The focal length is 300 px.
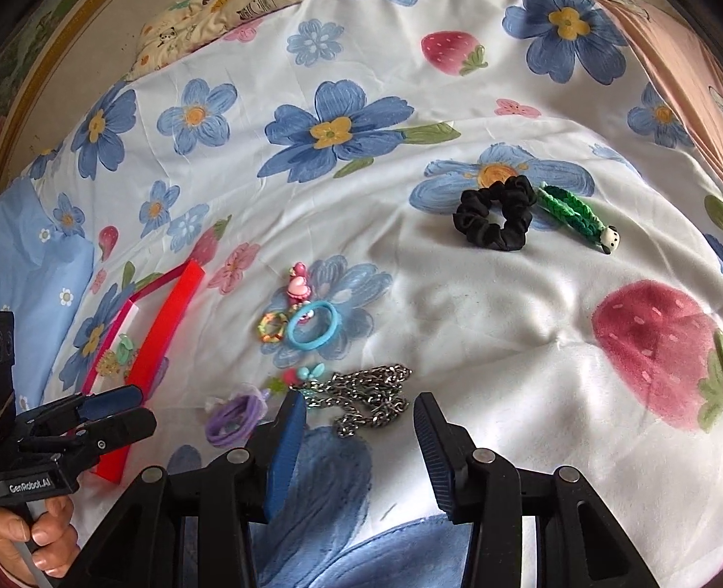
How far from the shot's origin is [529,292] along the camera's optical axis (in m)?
0.170

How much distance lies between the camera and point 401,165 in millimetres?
336

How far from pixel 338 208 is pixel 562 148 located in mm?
285

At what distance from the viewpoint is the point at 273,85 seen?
462mm

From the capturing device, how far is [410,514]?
0.104 metres

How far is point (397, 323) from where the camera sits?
0.636ft

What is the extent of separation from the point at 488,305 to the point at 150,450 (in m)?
0.287

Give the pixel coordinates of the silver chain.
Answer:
(367,393)

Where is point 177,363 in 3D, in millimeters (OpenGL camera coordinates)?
(-185, -66, -256)

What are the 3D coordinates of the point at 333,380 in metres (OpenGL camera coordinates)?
(-0.018, -0.053, -0.181)

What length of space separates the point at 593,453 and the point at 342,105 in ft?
1.926

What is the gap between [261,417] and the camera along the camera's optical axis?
16.2cm

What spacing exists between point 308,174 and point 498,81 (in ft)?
1.255

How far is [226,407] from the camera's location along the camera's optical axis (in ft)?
0.555

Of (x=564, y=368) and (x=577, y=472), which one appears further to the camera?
(x=564, y=368)

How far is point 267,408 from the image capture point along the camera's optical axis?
0.175 meters

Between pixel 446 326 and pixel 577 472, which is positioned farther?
pixel 446 326

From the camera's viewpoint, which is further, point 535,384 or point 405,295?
point 405,295
